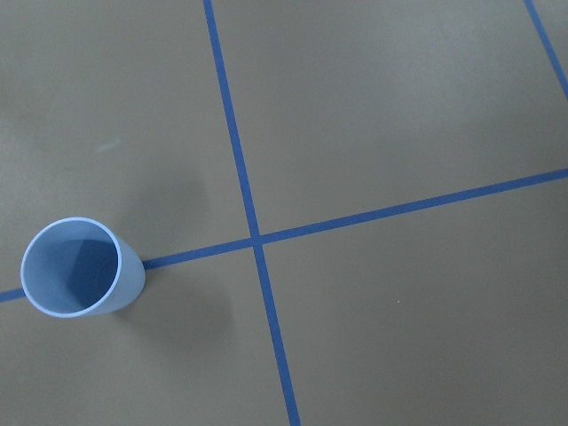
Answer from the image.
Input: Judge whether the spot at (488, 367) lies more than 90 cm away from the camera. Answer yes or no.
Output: No
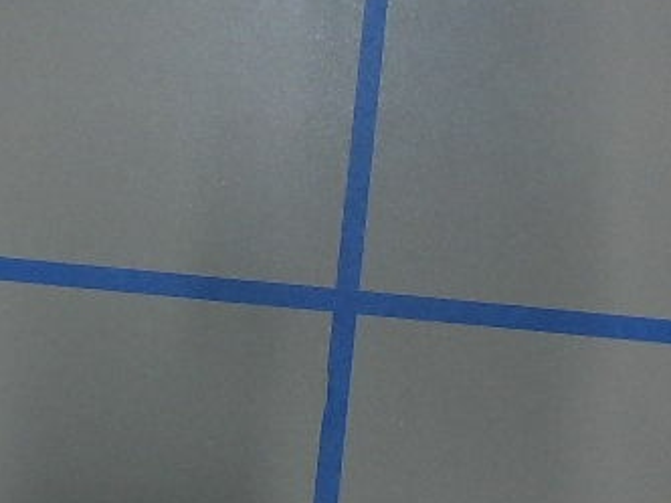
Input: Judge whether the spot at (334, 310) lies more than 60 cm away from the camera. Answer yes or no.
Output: No
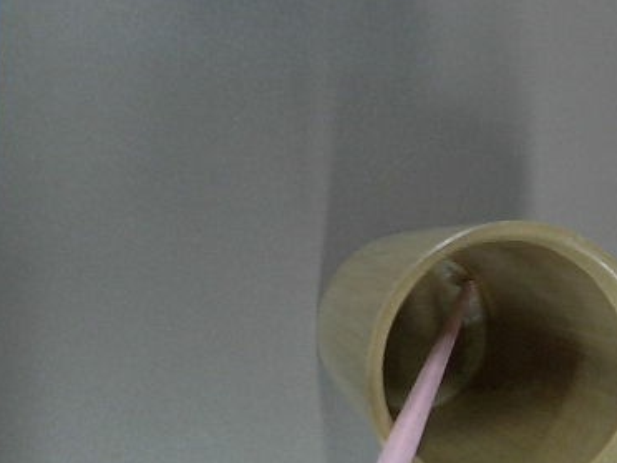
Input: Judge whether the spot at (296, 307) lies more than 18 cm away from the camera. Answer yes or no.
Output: Yes
